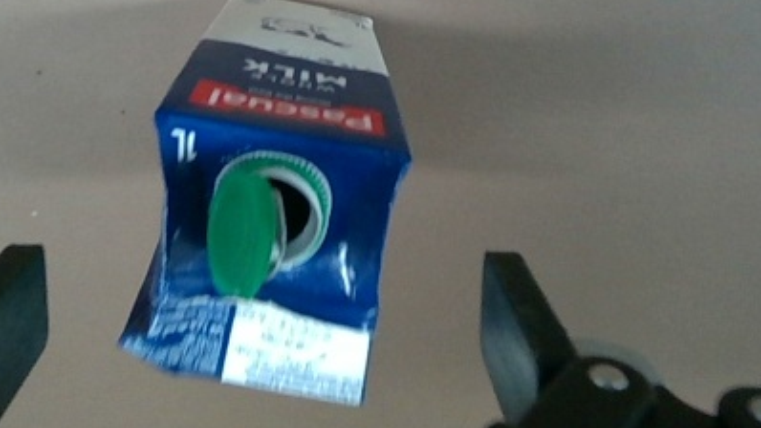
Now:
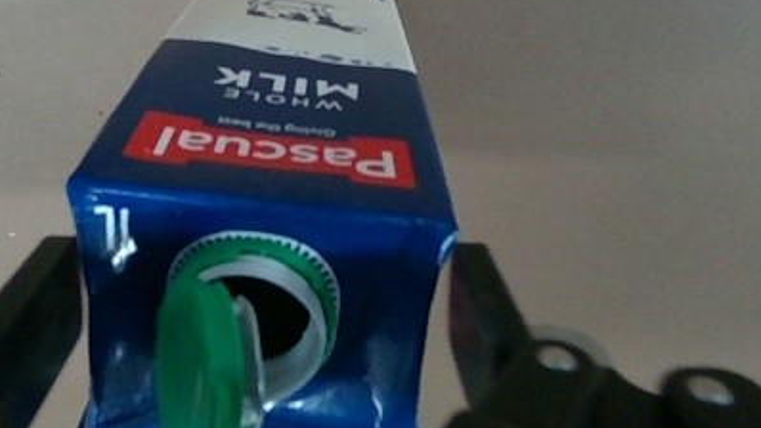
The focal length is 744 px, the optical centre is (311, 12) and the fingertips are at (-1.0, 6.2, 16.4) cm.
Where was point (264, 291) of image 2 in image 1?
[285, 188]
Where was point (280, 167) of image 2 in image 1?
[293, 118]
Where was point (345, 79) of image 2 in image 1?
[336, 74]
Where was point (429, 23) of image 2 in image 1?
[401, 53]
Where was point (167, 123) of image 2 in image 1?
[215, 86]
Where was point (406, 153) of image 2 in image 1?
[380, 118]
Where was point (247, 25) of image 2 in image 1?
[262, 35]
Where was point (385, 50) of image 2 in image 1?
[366, 60]
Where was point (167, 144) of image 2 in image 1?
[216, 99]
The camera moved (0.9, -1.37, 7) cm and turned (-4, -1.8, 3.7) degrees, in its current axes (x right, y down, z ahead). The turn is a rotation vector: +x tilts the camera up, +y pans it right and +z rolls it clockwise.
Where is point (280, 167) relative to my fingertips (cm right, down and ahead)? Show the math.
Same point in image 1: (293, 118)
Lens distortion: small
With the camera's turn undone = (293, 118) rotated by (4, 1.8, -3.7) degrees = (322, 66)
Shift in y = 66 - 167 = -101 px
Pixels from centre = 66 - 12 = 54 px
Depth = (focal length · move down - pixels from centre · move ahead) / shift = (744 · (-1.37) - 54 · 7) / (-101) = (-1019.28 - 378) / (-101) = -1397.28 / (-101) = 13.8 cm
Right of the camera = (x - centre x) · depth / focal length = (280 - 311) · 13.8 / 744 = -0.6 cm
Down from the camera = (y - centre y) · depth / focal length = (167 - 12) · 13.8 / 744 = 2.9 cm
From the fingertips = (right, down, depth) - fingertips = (-0.6, 2.9, 13.8) - (-1.0, 6.2, 16.4) = (0.4, -3.3, -2.6) cm
Would the fingertips close on that exact spot? no
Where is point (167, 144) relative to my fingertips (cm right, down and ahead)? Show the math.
Same point in image 1: (216, 99)
Lens distortion: small
With the camera's turn undone = (216, 99) rotated by (4, 1.8, -3.7) degrees = (244, 52)
Shift in y = 52 - 144 = -92 px
Pixels from centre = 52 - 12 = 40 px
Depth = (focal length · move down - pixels from centre · move ahead) / shift = (744 · (-1.37) - 40 · 7) / (-92) = (-1019.28 - 280) / (-92) = -1299.28 / (-92) = 14.1 cm
Right of the camera = (x - centre x) · depth / focal length = (167 - 311) · 14.1 / 744 = -2.7 cm
Down from the camera = (y - centre y) · depth / focal length = (144 - 12) · 14.1 / 744 = 2.5 cm
From the fingertips = (right, down, depth) - fingertips = (-2.7, 2.5, 14.1) - (-1.0, 6.2, 16.4) = (-1.7, -3.7, -2.3) cm
Would the fingertips close on that exact spot? no
